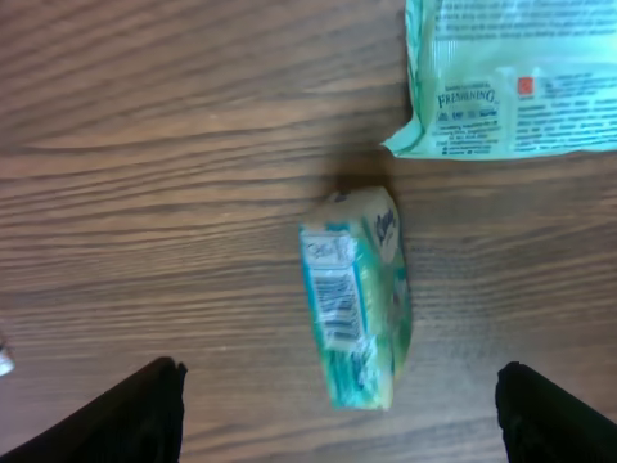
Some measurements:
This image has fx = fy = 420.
**Estimate how much forward motion is left before the fingertips draw level with the larger green wipes pack located at (561, 77). Use centimetres. Use a full sentence.**
The approach-axis offset between the TCP and the larger green wipes pack located at (561, 77) is 7.3 cm.

**What forward distance along the gripper's axis separates the fingertips from the small teal packet located at (357, 299)? Use centimetres. Use a full sentence.**
The approach depth from the fingertips to the small teal packet located at (357, 299) is about 4.7 cm.

**What's the vertical misalignment between the gripper heading and the larger green wipes pack located at (561, 77), seen in the wrist cam? Use centimetres. Use a full sentence.**
Measured in the wrist cam image, the larger green wipes pack located at (561, 77)'s vertical distance from the end effector's aim line is 6.0 cm up.

**Tell me which way, left or right, the TCP should go for the larger green wipes pack located at (561, 77). Use a full sentence.**
With respect to the fingers, the larger green wipes pack located at (561, 77) is located on the right.

